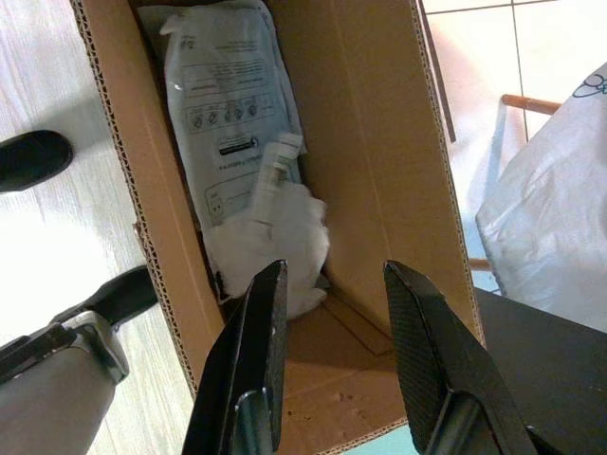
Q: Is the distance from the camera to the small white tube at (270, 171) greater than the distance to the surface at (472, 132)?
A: No
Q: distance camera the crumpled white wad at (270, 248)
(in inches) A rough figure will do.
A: Approximately 16 inches
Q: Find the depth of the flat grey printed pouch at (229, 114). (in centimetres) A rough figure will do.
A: Approximately 40 centimetres
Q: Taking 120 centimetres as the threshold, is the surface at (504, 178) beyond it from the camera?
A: No
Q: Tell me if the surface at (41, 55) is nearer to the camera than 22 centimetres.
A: No
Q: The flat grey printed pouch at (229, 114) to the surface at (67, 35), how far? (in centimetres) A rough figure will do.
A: Approximately 32 centimetres
